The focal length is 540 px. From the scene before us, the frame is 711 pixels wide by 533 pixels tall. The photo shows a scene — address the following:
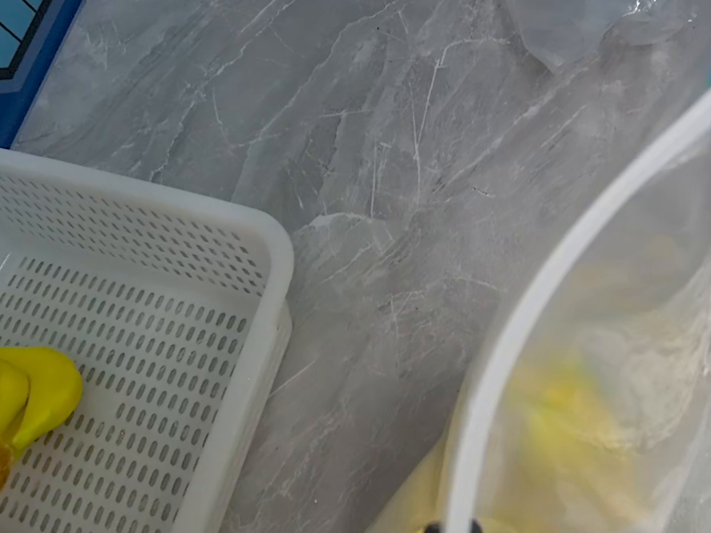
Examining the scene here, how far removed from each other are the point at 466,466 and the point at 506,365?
1.4 cm

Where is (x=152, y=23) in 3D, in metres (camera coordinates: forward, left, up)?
(0.609, 0.205, 0.240)

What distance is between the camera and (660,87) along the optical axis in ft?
1.339

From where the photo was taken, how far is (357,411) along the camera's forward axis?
0.395 metres

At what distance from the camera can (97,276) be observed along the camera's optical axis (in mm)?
505

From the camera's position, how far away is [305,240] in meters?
0.458

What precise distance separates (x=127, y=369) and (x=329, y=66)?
297mm

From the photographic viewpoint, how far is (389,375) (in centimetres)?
39.7

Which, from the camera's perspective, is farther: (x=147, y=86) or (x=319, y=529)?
(x=147, y=86)

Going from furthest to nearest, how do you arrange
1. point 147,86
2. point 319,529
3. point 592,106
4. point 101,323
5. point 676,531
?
point 147,86, point 101,323, point 592,106, point 319,529, point 676,531

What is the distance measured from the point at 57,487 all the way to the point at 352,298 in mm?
243

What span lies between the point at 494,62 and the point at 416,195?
14.0 cm

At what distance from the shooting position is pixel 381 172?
1.506 ft

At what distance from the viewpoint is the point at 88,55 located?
617 mm

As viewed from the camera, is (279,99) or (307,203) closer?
(307,203)

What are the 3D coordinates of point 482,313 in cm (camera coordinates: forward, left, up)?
(39.0, -9.6, -3.3)

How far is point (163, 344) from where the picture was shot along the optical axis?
1.513ft

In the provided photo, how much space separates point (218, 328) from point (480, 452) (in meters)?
0.397

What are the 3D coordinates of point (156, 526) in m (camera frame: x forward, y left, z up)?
(0.407, 0.130, -0.165)

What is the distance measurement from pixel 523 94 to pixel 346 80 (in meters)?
0.164

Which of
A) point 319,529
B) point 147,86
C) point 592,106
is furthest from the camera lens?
point 147,86

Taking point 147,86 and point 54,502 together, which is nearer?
point 54,502

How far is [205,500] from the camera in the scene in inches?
11.71
